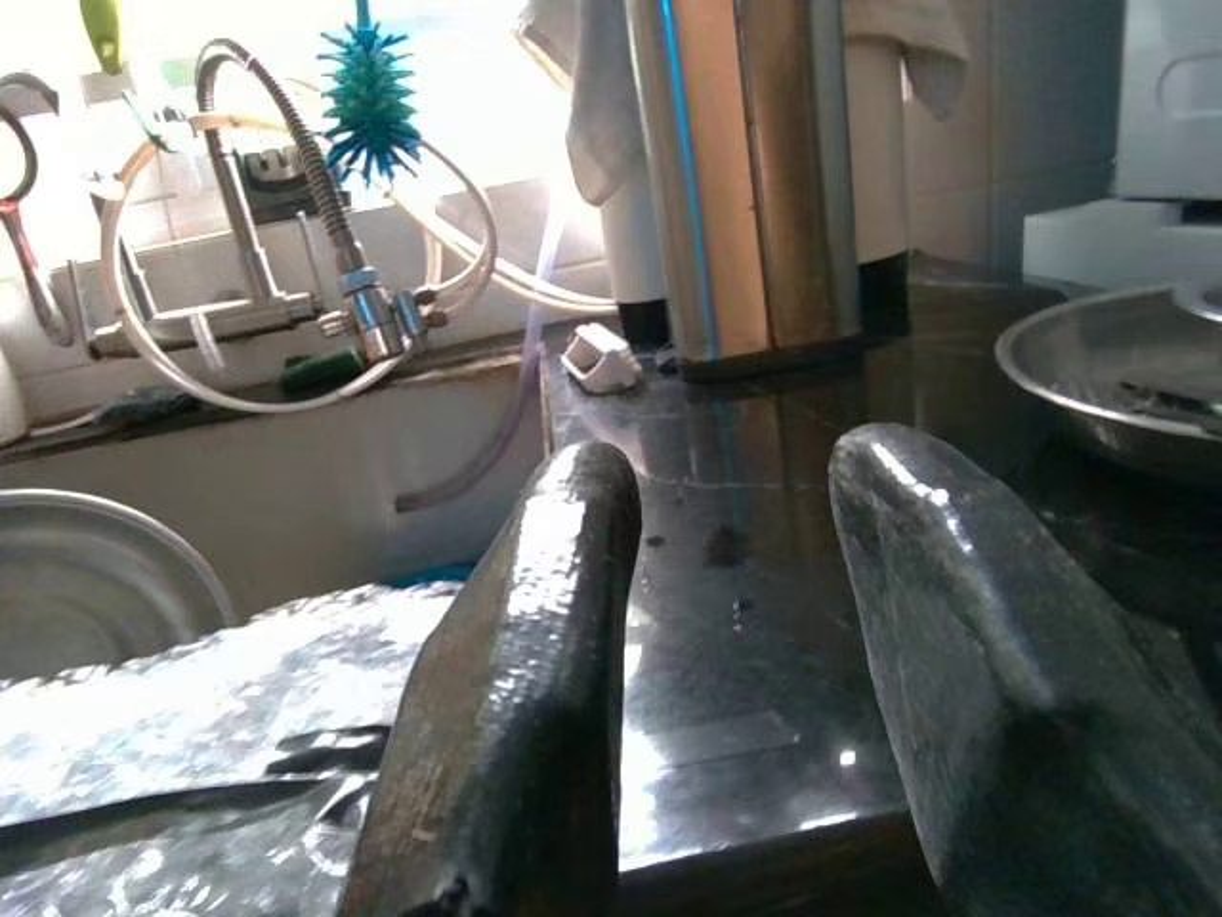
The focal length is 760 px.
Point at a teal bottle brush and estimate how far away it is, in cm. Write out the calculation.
Location: (375, 138)
Edges: (326, 96), (406, 86)
Apparent span = √((406 - 326)² + (96 - 86)²) = 81 px
Real span ≈ 4.8 cm
Distance from the camera = focal length · real span / apparent span = 760 · 4.8 / 81 = 45.0 cm
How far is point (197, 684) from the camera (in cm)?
19.8
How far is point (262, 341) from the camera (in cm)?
60.8
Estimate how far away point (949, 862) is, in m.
0.066
